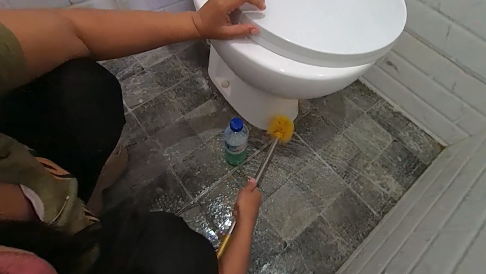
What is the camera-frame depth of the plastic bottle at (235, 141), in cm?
64.1
